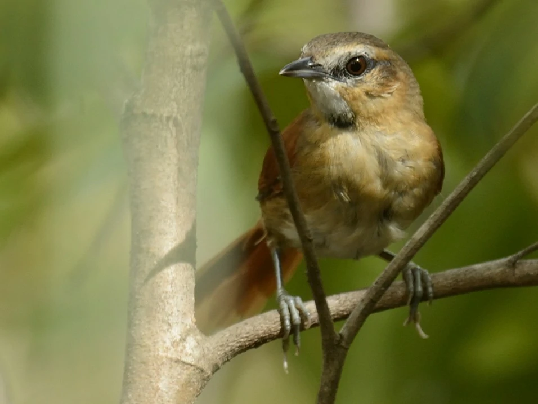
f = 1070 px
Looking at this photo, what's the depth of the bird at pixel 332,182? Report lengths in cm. 36.3 cm.
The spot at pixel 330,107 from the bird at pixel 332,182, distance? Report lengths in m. It's about 0.026 m.
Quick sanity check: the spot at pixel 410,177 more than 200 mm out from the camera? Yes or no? yes
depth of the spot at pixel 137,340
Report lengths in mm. I'd say 306 mm.
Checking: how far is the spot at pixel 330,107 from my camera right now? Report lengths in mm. Looks like 364 mm.
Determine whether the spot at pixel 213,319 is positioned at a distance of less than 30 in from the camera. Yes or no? yes
